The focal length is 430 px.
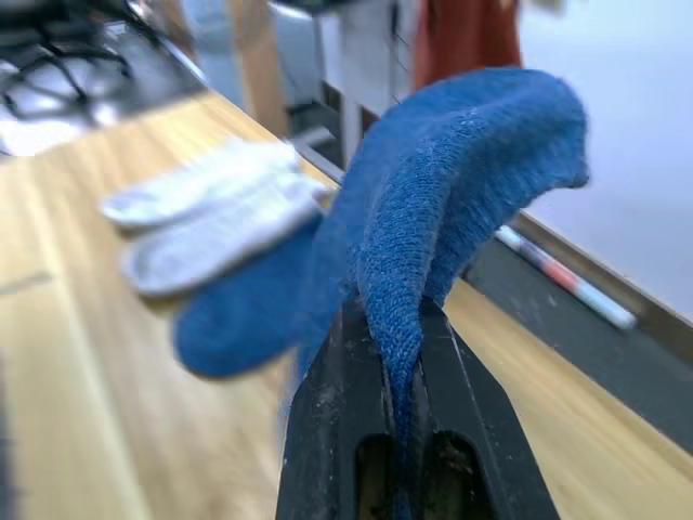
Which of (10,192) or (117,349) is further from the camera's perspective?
(10,192)

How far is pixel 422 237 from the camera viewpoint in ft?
0.269

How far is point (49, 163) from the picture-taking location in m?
0.479

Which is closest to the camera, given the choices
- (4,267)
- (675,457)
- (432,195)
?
(432,195)

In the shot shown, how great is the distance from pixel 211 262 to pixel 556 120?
0.287m

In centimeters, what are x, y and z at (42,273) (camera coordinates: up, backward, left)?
(-1.5, -35.5, 25.8)

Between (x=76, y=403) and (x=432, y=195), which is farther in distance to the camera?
(x=76, y=403)

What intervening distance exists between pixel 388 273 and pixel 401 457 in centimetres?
3.1

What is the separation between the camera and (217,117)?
0.549 m

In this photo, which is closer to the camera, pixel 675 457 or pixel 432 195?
pixel 432 195

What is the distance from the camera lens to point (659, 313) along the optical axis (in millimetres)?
1017

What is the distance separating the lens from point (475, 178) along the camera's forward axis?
0.311 feet

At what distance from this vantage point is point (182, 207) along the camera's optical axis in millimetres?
392

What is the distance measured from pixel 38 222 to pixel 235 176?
0.193 meters

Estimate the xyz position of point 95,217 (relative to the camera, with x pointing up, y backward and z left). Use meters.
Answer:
(0.037, -0.409, 0.244)

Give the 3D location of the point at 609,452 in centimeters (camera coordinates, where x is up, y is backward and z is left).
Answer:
(-11.5, -24.3, -15.3)

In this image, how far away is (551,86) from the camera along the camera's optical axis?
105mm

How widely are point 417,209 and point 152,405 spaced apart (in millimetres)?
260

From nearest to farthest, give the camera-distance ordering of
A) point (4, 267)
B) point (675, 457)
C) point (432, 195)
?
point (432, 195) → point (675, 457) → point (4, 267)

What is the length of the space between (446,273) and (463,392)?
0.039 m

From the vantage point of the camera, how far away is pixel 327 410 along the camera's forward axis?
6.2 cm

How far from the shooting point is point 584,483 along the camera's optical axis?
0.764 ft
